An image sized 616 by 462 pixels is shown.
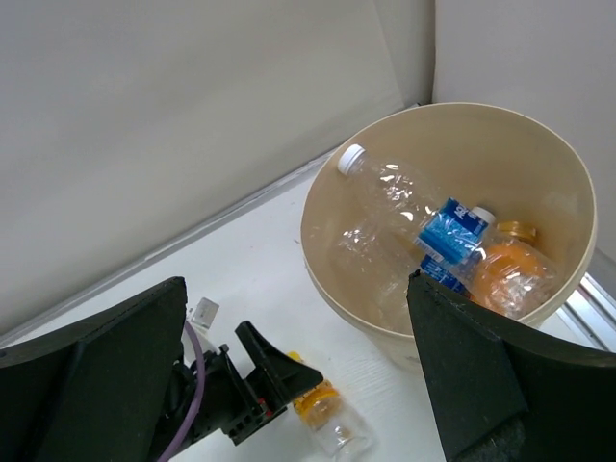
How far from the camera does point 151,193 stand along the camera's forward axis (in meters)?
0.689

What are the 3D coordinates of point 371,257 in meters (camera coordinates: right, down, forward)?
(0.061, 0.024, 0.380)

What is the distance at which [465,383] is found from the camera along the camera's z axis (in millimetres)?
94

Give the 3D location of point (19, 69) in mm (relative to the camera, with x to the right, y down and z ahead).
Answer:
(-372, -210, 482)

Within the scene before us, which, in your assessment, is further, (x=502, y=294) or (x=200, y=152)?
(x=200, y=152)

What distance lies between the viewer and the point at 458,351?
0.098m

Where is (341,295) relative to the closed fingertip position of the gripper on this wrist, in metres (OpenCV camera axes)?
(0.035, 0.039, 0.215)

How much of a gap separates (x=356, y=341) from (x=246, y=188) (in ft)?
1.246

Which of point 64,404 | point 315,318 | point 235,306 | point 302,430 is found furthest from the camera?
point 235,306

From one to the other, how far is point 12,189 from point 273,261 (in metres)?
0.427

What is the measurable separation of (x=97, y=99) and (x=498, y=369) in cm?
61.6

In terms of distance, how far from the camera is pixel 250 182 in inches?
29.40

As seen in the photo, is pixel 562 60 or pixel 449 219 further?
pixel 562 60

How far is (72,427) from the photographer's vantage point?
0.078 metres

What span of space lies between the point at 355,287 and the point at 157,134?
0.426 meters

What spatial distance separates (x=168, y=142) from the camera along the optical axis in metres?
0.627

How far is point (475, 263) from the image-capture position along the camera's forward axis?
1.077ft

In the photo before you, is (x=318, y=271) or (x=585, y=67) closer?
(x=318, y=271)

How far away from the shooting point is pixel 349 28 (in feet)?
1.935

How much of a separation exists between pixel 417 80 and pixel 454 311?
695mm

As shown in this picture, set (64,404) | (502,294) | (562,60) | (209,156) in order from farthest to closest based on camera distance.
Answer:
(209,156), (562,60), (502,294), (64,404)

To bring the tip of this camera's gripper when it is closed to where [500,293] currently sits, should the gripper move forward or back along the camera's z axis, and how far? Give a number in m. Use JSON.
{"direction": "forward", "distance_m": 0.158}

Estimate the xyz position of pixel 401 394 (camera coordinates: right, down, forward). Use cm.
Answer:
(11.5, 20.0, 47.2)

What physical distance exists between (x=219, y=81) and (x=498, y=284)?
48.5 centimetres

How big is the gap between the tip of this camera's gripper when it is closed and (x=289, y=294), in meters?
0.460

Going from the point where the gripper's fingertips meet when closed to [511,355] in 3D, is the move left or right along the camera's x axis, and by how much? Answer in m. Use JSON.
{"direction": "right", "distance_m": 0.044}

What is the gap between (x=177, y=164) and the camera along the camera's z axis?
661 millimetres
